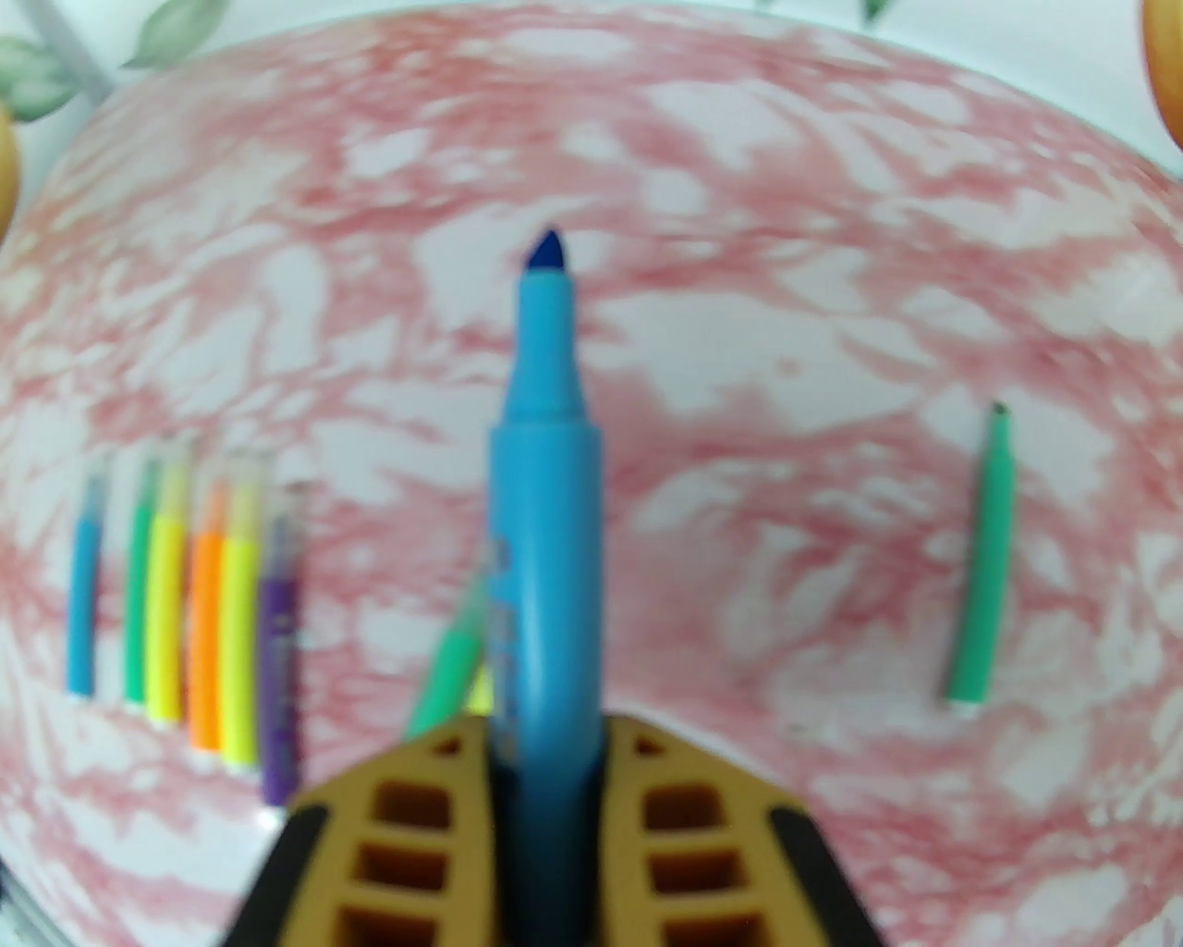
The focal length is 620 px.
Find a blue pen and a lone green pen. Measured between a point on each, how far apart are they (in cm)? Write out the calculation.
Blue pen: pixel (544, 518), depth ≈ 7.6 cm
Lone green pen: pixel (981, 555), depth ≈ 17.8 cm
Difference in the image plane ≈ 15.8 cm
Depth difference = 17.8 - 7.6 = 10.2 cm
Total distance = √(difference in the image plane² + depth difference²) = √(15.8² + 10.2²) = 18.8 cm
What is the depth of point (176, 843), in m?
0.19
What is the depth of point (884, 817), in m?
0.16
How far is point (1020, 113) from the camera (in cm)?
25.7
